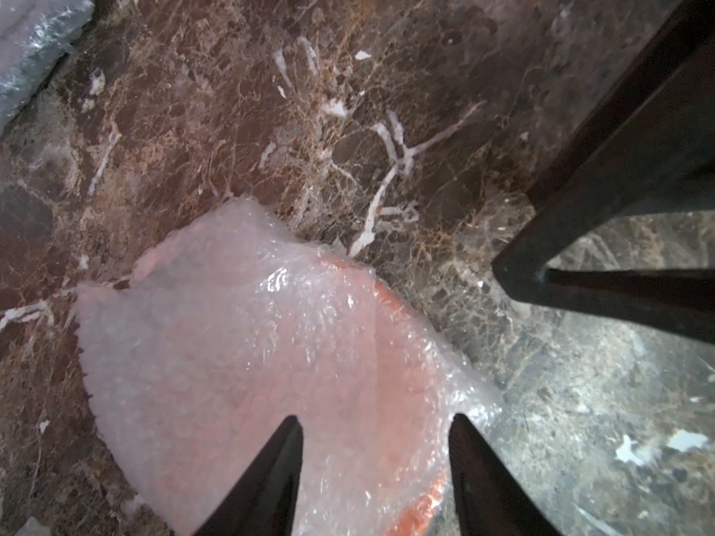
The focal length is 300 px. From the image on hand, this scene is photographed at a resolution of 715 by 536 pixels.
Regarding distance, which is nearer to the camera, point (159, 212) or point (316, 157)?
point (316, 157)

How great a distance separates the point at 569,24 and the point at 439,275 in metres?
0.135

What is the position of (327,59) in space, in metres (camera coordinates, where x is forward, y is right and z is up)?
(0.172, -0.017, 0.113)

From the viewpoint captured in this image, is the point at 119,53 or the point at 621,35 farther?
the point at 119,53

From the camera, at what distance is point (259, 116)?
0.593 feet

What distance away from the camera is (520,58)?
0.147m

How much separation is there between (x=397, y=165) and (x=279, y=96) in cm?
8.2

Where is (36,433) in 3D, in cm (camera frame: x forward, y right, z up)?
(21.2, -20.9, -10.1)

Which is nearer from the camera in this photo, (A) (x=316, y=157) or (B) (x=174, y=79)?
(A) (x=316, y=157)

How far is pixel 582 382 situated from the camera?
0.451 ft

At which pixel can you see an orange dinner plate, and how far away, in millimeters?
(388,299), 150 millimeters

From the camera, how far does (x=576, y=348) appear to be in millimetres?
138

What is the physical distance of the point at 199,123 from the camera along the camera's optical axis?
0.624 ft

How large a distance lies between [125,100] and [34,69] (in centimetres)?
5.7

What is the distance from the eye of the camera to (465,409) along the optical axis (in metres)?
0.139

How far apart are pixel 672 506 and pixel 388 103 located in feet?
0.732

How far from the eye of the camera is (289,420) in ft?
0.307

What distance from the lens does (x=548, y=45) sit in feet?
0.474
